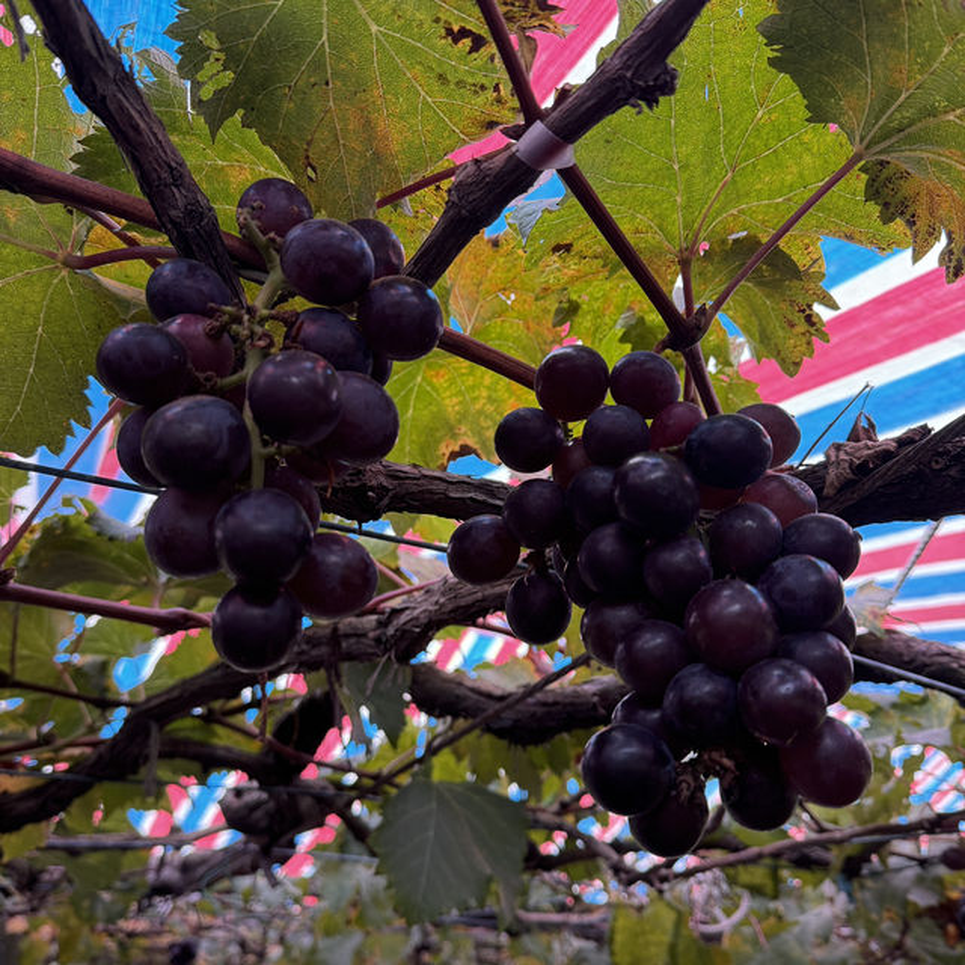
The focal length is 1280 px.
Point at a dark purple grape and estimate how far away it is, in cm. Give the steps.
Pixel: (196, 442)
Edge pixels: (140, 444), (249, 441)
Apparent size = sqrt((249 - 140)^2 + (444 - 441)^2) = 109 px
True size: about 2.3 cm
Depth = focal length * true size / apparent size = 1280 * 2.3 / 109 = 27.0 cm
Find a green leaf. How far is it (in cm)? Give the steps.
Pixel: (448, 846)
Edge pixels: (382, 867), (526, 821)
Apparent size = sqrt((526 - 382)^2 + (867 - 821)^2) = 151 px
True size: about 7.7 cm
Depth = focal length * true size / apparent size = 1280 * 7.7 / 151 = 65.3 cm
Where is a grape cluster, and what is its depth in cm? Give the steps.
Pixel: (680, 594)
Edge pixels: (563, 350), (784, 821)
Apparent size = sqrt((784 - 563)^2 + (821 - 350)^2) = 520 px
True size: about 12.6 cm
Depth = focal length * true size / apparent size = 1280 * 12.6 / 520 = 31.0 cm
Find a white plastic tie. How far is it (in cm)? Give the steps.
Pixel: (543, 148)
Edge pixels: (519, 139), (575, 163)
Apparent size = sqrt((575 - 519)^2 + (163 - 139)^2) = 61 px
True size: about 1.5 cm
Depth = focal length * true size / apparent size = 1280 * 1.5 / 61 = 31.5 cm
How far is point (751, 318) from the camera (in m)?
0.440
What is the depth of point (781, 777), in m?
0.295
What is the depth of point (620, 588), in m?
0.319
